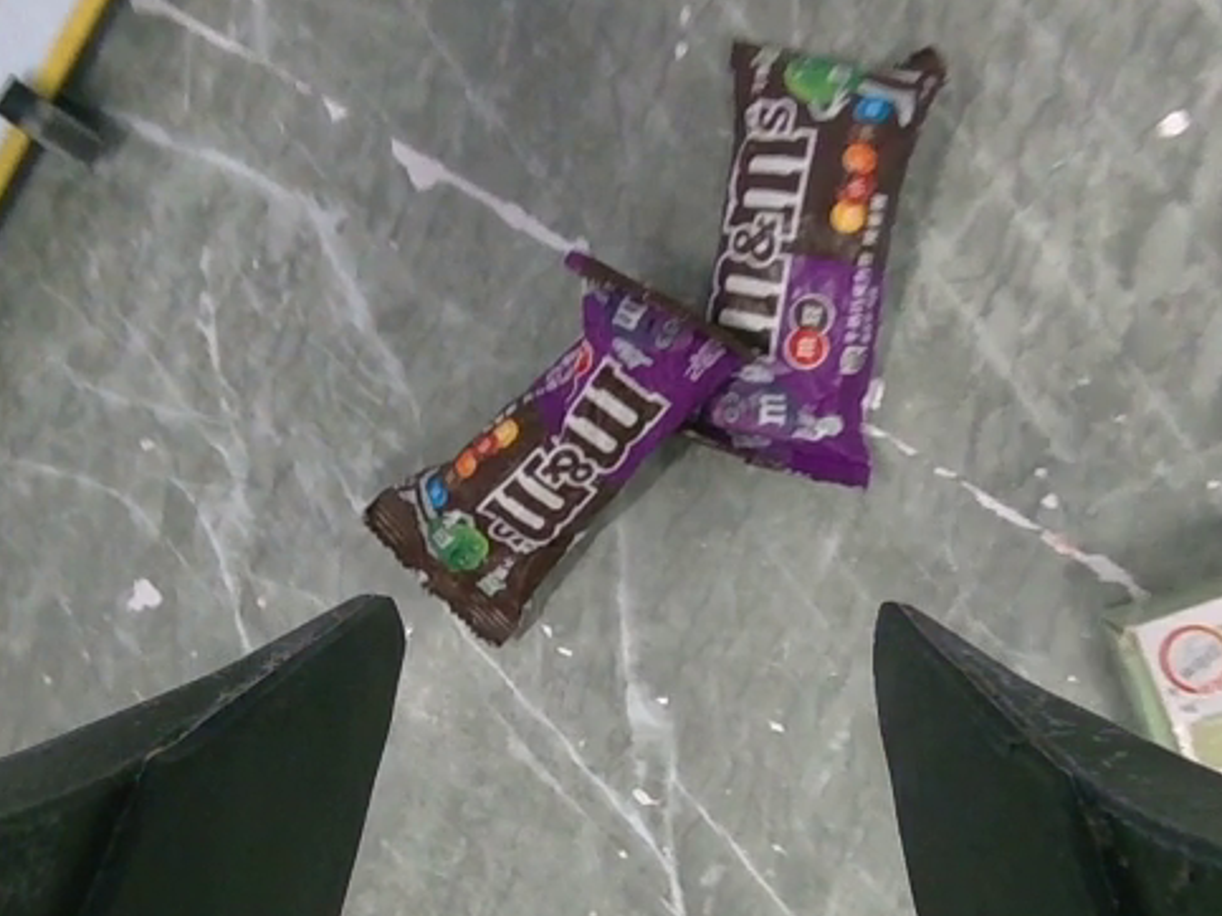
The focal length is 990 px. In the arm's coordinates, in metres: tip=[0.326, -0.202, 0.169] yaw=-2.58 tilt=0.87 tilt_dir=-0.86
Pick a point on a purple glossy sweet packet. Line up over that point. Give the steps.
Purple glossy sweet packet: at (823, 137)
Spot straight below the gripper: (781, 562)
Gap right in the image ≈ 0.015 m
Gap up in the image ≈ 0.118 m
Image right, in the arm's axes = (cos(yaw), sin(yaw)) = (cos(-2.58), sin(-2.58)) = (-0.846, -0.533)
Image up, in the arm's axes = (-sin(yaw), cos(yaw)) = (0.533, -0.846)
Move = gap right × image right + gap up × image up = 0.015 × (-0.846, -0.533) + 0.118 × (0.533, -0.846) = (0.050, -0.108) m
Target = tip + move = (0.326, -0.202) + (0.050, -0.108) = (0.376, -0.310) m
Distance to move = √(0.050² + (-0.108)²) = 0.119 m
Lined up already (within 0.02 m)? 0.119 ≥ 0.02, so no
